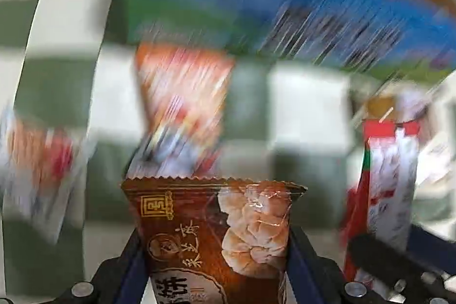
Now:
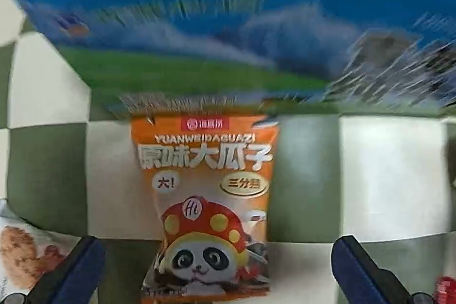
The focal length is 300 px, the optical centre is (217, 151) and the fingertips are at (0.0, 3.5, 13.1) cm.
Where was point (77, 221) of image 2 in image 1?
[81, 118]
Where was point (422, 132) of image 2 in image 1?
[329, 83]
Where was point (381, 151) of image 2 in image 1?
[301, 88]
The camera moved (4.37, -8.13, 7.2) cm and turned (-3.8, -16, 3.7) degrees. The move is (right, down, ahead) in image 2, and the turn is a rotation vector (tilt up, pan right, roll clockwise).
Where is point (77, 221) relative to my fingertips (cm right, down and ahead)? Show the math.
In image 1: (81, 118)
Lens distortion: too large to triangulate
Depth ≈ 17.4 cm
Right of the camera ≈ -9.0 cm
Down from the camera ≈ 4.5 cm
From the fingertips = (right, down, depth) - fingertips = (-9.0, 4.5, 17.4) - (0.0, 3.5, 13.1) = (-9.0, 1.0, 4.3) cm
Between the fingers? no
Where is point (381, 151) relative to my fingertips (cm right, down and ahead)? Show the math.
In image 1: (301, 88)
Lens distortion: significant, but it mostly cancels in the depth
With the camera's turn undone = (301, 88) rotated by (3.8, 16, -3.7) degrees = (399, 48)
Shift in y = 48 - 151 = -103 px
Pixels from centre = 48 - 151 = -103 px
Depth = (focal length * move down - pixels from centre * move ahead) / shift = (300 * (-8.13) - (-103) * 7.2) / (-103) = (-2439 - (-741.6)) / (-103) = -1697.4 / (-103) = 16.5 cm
Right of the camera ≈ 10.1 cm
Down from the camera ≈ -0.1 cm
From the fingertips = (right, down, depth) - fingertips = (10.1, -0.1, 16.5) - (0.0, 3.5, 13.1) = (10.1, -3.6, 3.4) cm
Between the fingers? no
